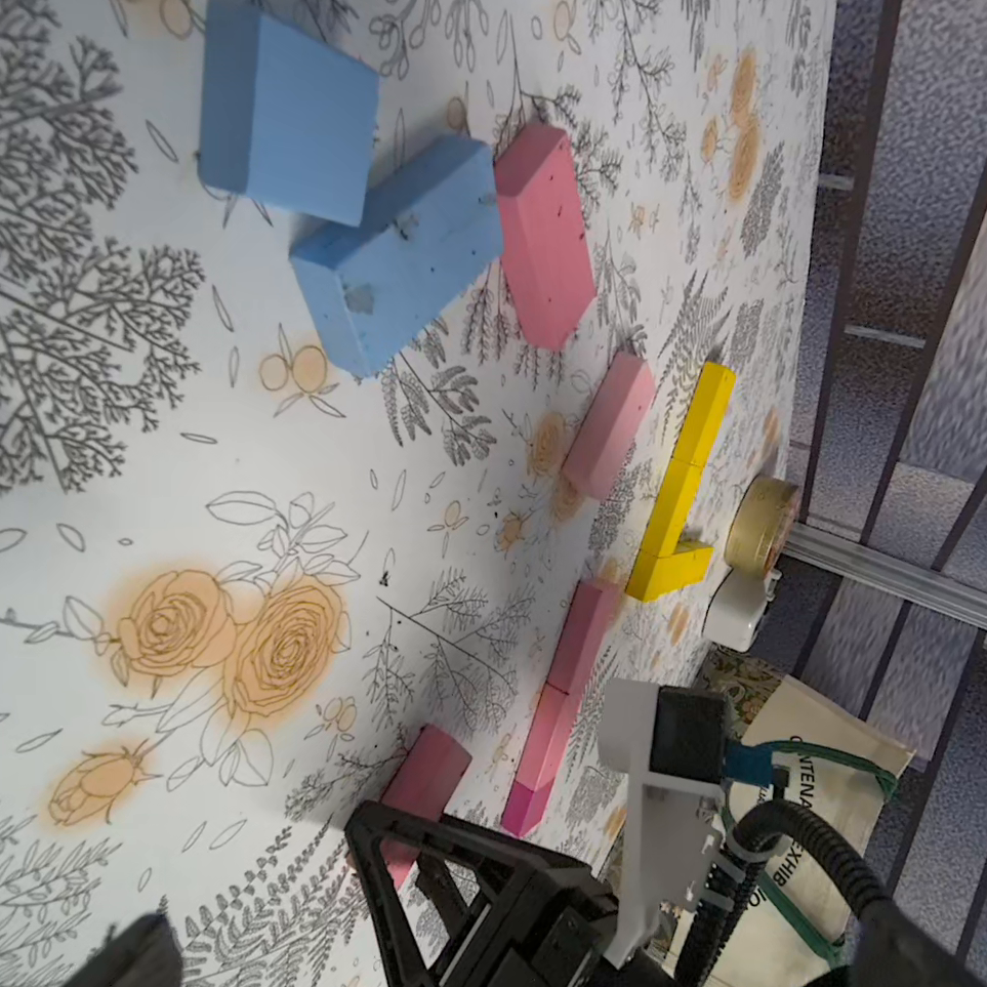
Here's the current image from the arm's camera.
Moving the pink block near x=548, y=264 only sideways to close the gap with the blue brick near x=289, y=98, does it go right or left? left
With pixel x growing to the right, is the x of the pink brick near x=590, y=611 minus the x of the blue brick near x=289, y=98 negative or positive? positive
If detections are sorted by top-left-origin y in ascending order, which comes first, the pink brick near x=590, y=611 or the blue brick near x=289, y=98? the blue brick
